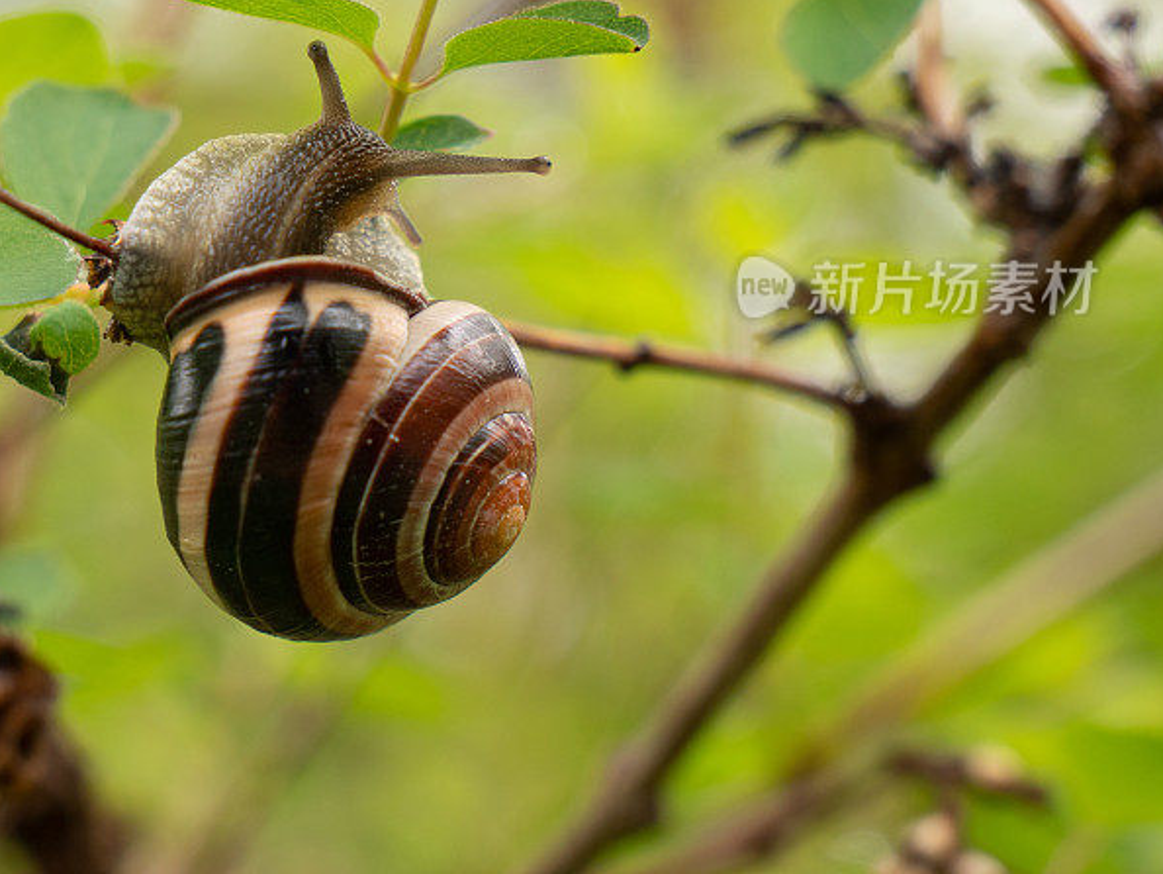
[request] I need the width of the snail shell located at (337, 445).
(A) 0.8 inches
(B) 1.4 inches
[reply] (A)
